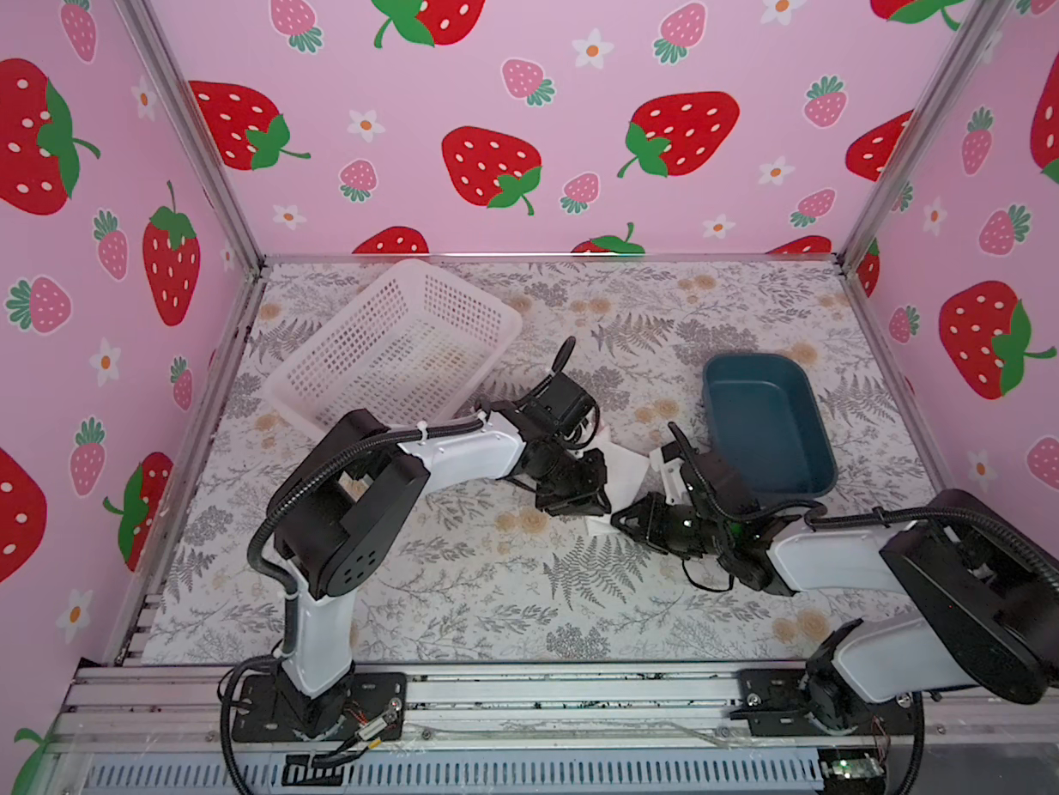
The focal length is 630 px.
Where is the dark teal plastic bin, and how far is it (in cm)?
(764, 413), 101.0 cm
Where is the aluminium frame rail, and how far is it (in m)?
(368, 715), 0.735 m
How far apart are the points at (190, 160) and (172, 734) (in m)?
0.83
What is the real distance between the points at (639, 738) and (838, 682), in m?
0.24
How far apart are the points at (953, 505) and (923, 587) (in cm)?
7.7
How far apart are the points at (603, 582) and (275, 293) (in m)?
0.79
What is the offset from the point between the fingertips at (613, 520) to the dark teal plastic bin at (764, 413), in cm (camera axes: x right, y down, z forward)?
26.0, -13.7, 11.3
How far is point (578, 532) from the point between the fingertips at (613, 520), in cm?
5.2
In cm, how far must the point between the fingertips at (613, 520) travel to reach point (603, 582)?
8.6
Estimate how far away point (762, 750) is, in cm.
72.5
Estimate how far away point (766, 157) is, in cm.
111.8
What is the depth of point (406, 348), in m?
1.09
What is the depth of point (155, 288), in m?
0.95
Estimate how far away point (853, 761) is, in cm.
72.8
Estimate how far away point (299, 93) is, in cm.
100.5
